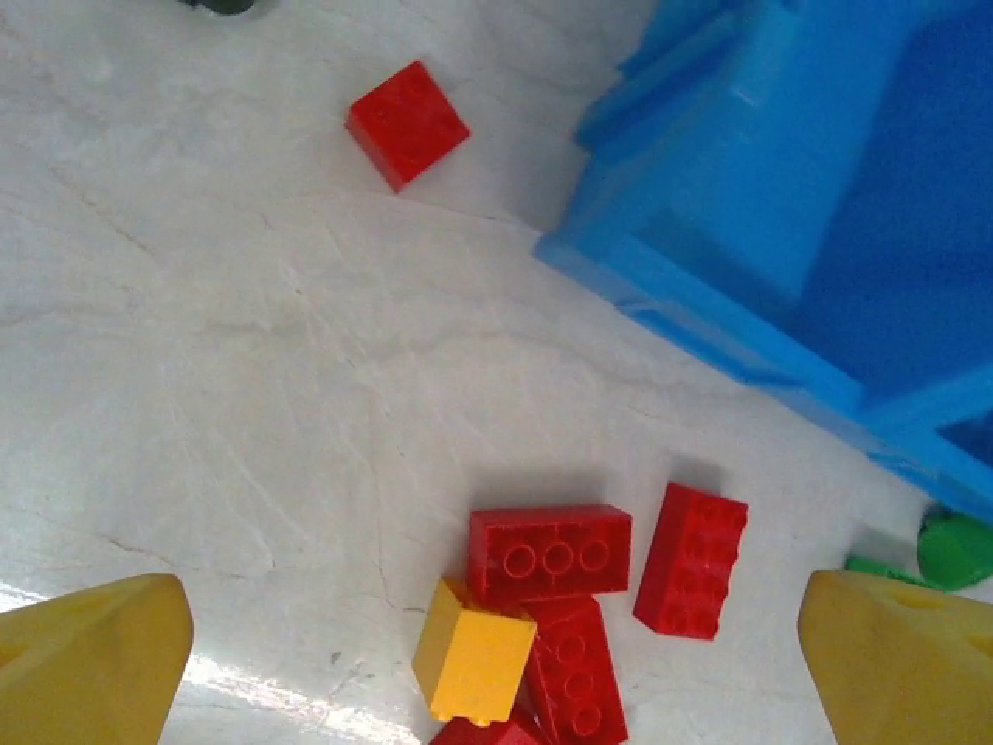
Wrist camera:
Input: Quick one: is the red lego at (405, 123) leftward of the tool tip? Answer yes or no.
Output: yes
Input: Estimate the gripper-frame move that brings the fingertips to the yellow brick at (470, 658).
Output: left: 0.7 cm; down: 11.6 cm; forward: 8.4 cm
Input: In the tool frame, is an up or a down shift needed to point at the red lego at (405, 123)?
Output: up
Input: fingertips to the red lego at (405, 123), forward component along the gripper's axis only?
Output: 16.3 cm
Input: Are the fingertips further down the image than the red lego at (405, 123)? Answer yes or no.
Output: yes
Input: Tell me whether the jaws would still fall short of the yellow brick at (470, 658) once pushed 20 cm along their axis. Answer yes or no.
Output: no
